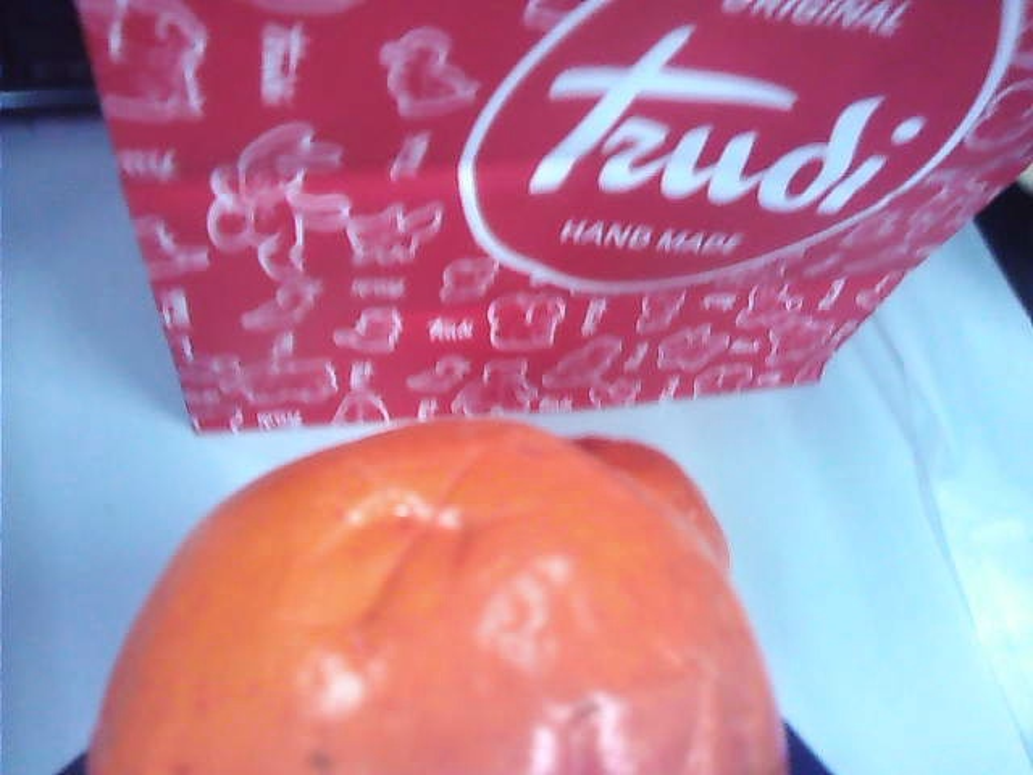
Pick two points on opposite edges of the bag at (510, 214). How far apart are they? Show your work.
Actual size ≈ 21.7 cm
Endpoints: (133, 214), (972, 214)
Size in pixels = 972 − 133 = 839 px
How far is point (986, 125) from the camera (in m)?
0.175
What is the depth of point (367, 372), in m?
0.226
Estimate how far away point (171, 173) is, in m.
0.141
